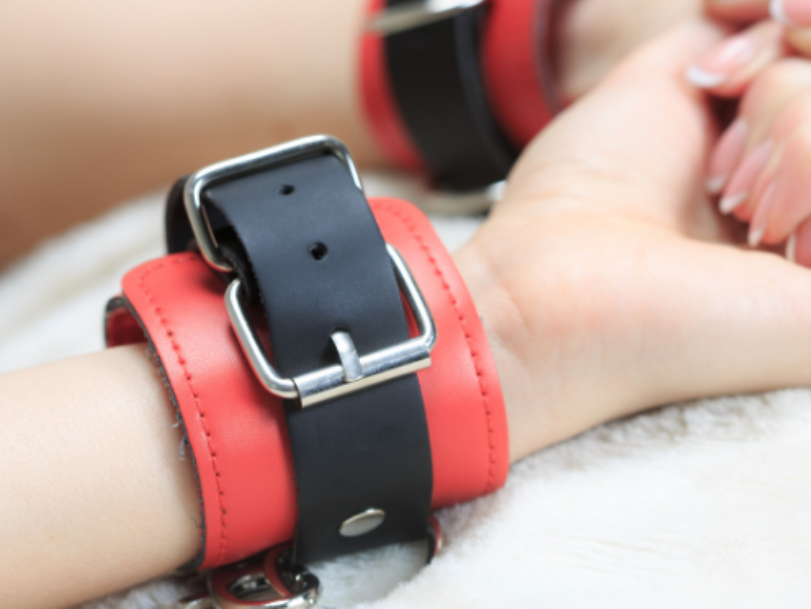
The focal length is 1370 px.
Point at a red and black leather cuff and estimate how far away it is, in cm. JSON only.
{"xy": [336, 421], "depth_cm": 24.7}
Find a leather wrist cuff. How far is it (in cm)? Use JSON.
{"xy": [257, 416], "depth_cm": 24.7}
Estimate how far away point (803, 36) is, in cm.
31.4
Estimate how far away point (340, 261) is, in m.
0.250
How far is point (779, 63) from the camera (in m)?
0.321
